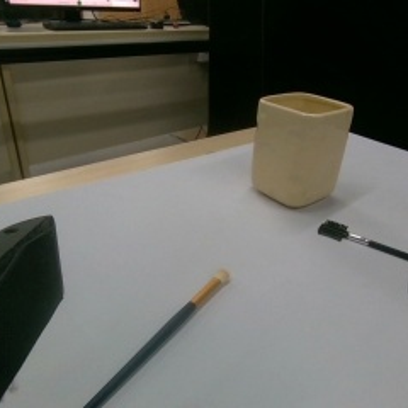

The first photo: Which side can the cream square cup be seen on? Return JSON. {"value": "right"}
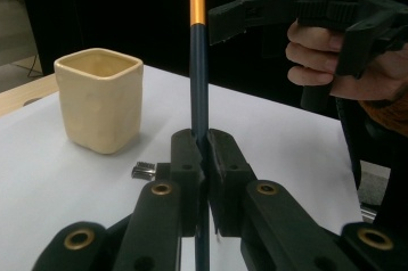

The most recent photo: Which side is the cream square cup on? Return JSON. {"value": "left"}
